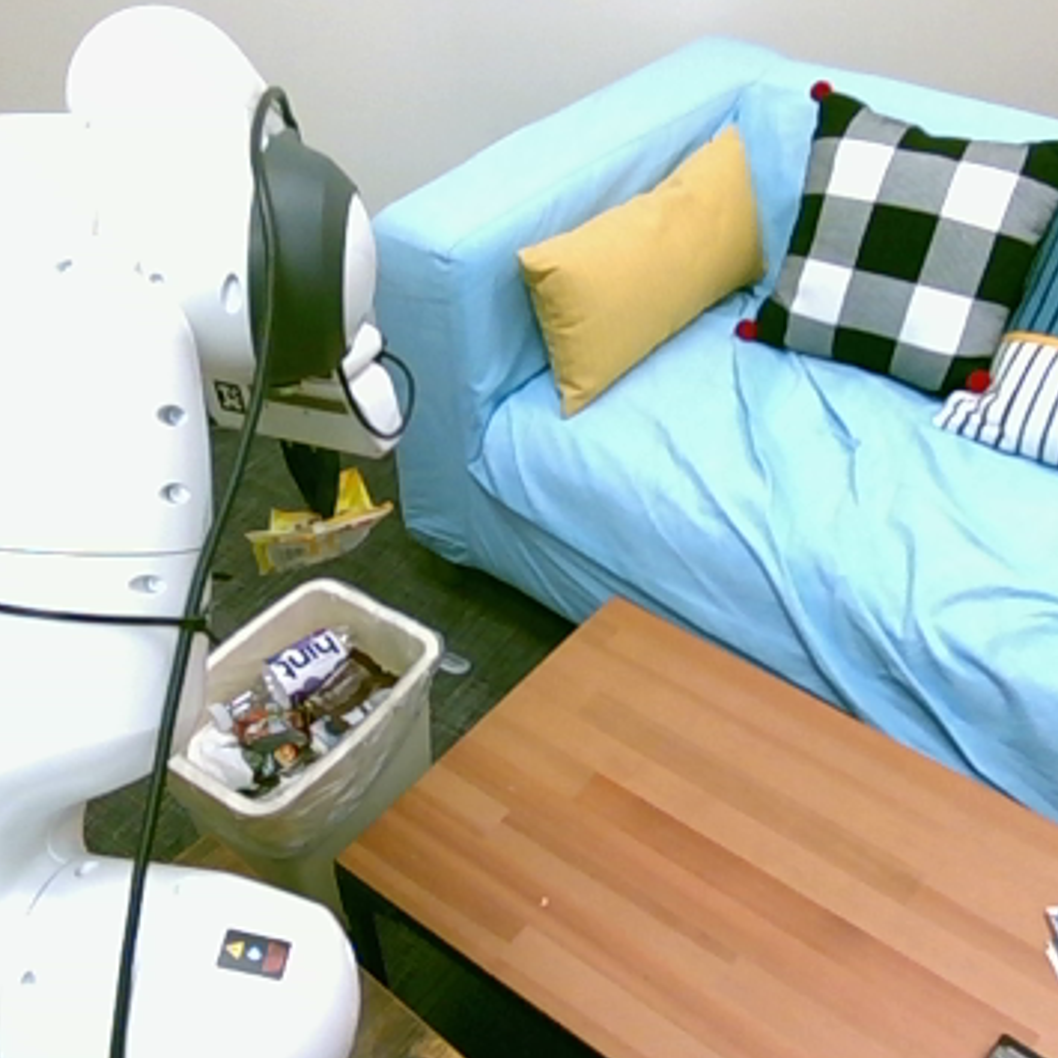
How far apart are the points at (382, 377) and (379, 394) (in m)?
0.018
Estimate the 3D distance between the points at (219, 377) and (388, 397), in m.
0.174
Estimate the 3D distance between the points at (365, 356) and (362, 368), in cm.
1.1
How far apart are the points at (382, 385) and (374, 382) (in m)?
0.009
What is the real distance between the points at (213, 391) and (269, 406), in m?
0.068
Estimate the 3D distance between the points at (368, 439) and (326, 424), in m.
0.046
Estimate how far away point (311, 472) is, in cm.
109.9
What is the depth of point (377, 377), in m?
1.000
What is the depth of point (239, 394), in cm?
106.5
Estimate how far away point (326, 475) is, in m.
1.087
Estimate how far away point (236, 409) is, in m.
1.081
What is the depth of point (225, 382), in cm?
106.5
